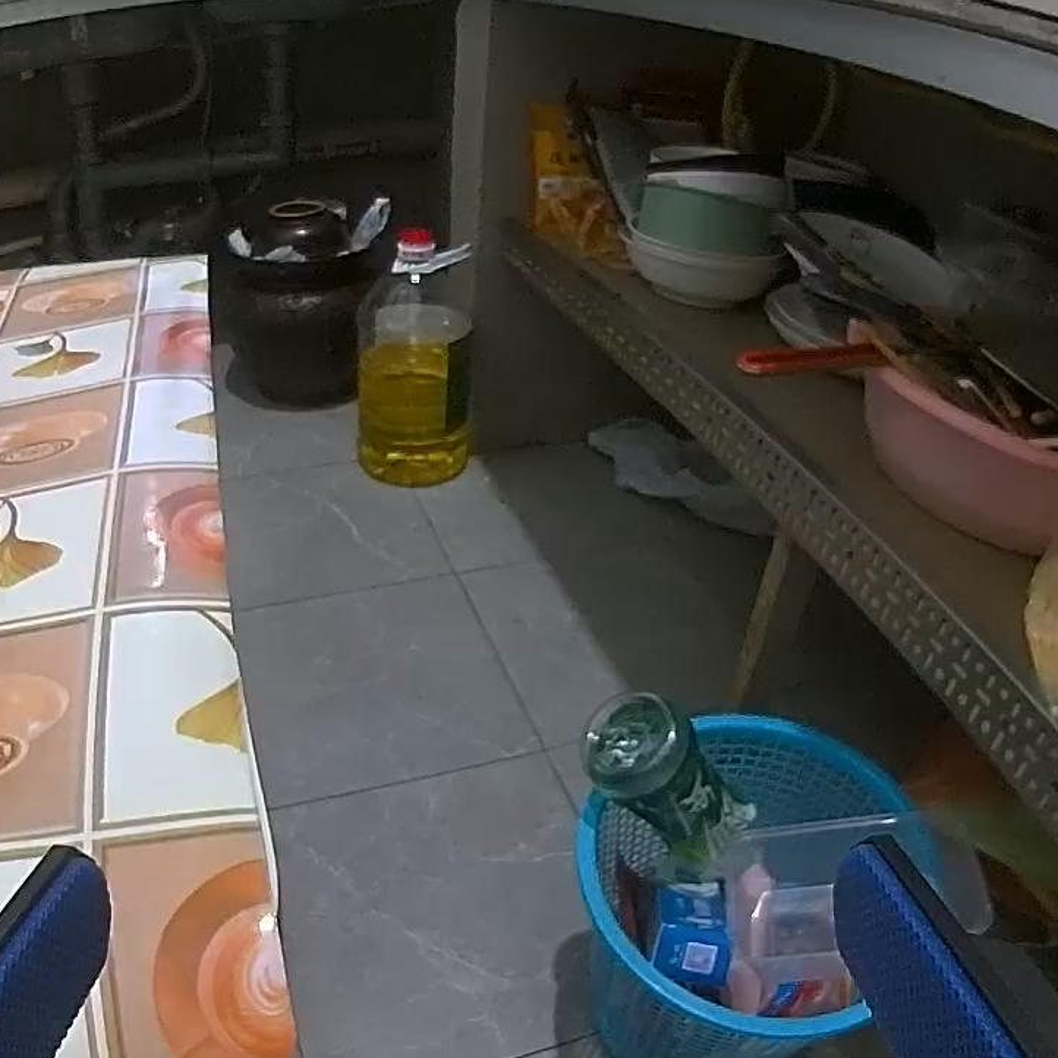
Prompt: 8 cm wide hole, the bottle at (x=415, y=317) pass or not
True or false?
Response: False.

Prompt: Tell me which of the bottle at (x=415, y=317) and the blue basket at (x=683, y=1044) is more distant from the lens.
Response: The bottle.

